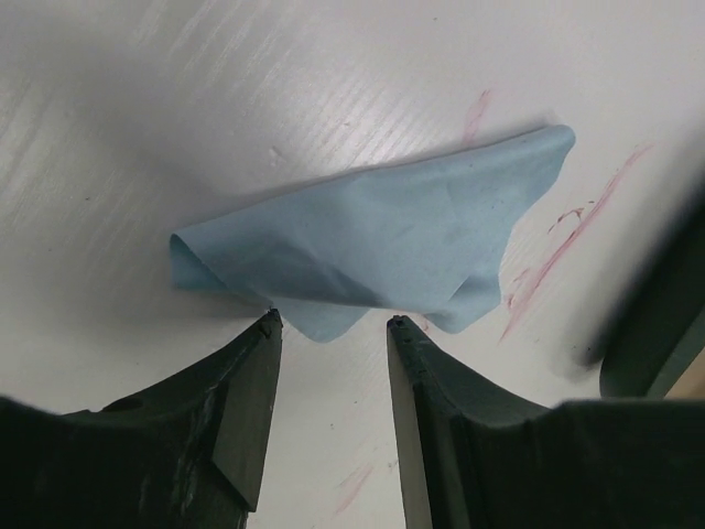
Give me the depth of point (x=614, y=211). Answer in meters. Its depth is about 0.211 m.
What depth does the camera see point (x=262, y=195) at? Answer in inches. Around 5.2 in.
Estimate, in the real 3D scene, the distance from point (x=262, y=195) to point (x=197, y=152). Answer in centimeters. Somewhere around 2.3 cm.
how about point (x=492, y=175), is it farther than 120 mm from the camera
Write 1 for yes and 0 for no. 1
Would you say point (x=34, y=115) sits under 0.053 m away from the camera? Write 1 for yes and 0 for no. 0
